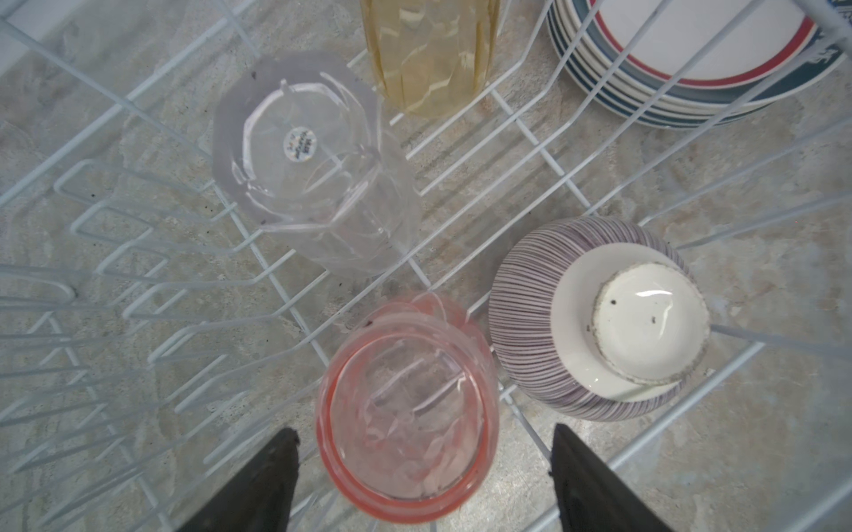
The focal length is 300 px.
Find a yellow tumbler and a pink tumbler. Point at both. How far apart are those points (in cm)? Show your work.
Yellow tumbler: pixel (429, 56), depth ~ 15.7 cm
Pink tumbler: pixel (404, 415), depth ~ 10.2 cm
Difference in the image plane ~ 15.3 cm
Depth difference = 15.7 - 10.2 = 5.5 cm
Straight-line distance = sqrt(difference in the image plane**2 + depth difference**2) = sqrt(15.3**2 + 5.5**2) = 16.3 cm
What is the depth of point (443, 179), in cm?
20.5
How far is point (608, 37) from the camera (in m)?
0.186
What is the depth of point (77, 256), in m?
0.241
